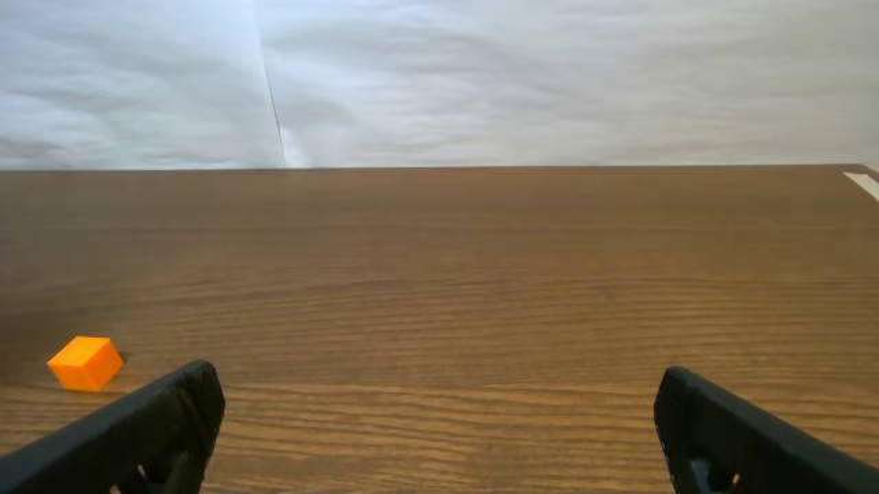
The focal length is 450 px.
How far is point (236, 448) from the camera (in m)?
0.277
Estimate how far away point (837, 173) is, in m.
0.597
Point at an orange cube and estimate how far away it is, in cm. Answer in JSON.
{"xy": [87, 362], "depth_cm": 30.6}
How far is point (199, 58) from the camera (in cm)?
56.6
